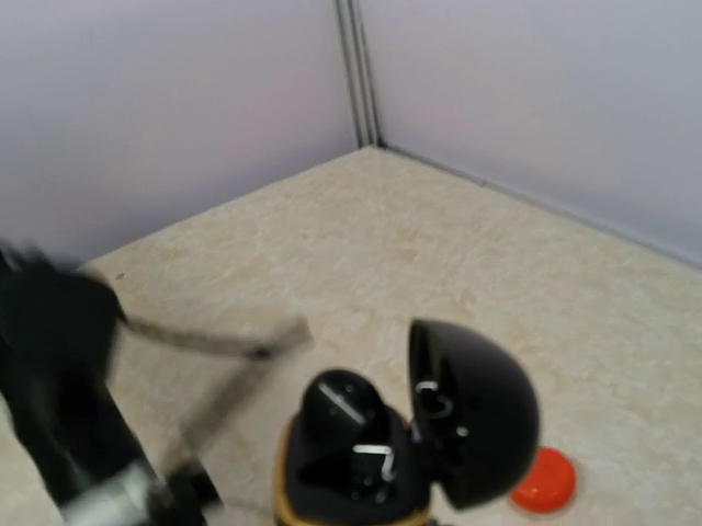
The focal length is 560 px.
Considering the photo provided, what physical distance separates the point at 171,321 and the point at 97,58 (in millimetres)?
400

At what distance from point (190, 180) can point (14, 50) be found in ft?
1.07

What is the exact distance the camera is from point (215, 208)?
2.799 feet

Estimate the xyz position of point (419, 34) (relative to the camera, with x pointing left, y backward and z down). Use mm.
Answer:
(-112, -806, -345)

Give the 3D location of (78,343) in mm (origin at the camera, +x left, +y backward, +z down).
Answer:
(118, -231, 35)

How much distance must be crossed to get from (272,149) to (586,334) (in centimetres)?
62.2

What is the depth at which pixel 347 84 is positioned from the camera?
0.97m

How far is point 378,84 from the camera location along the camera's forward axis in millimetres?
948

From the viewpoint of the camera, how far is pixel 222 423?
0.46 meters

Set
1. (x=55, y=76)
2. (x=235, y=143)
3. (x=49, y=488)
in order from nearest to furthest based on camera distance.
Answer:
(x=49, y=488), (x=55, y=76), (x=235, y=143)

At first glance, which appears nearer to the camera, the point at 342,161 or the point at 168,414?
the point at 168,414

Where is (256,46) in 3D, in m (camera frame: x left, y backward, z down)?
(0.142, -0.848, -0.344)

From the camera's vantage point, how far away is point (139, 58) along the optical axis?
0.75 meters

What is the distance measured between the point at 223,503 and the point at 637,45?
1.922ft

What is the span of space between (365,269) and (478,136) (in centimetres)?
30.3

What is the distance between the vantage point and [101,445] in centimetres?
27.1

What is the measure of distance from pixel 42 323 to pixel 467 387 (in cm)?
21.3

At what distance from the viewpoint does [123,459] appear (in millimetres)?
272

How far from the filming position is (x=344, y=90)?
3.190ft

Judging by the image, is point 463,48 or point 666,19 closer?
point 666,19

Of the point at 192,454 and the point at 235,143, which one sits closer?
the point at 192,454

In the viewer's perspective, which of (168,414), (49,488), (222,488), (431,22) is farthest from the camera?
(431,22)

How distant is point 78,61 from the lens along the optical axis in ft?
2.31
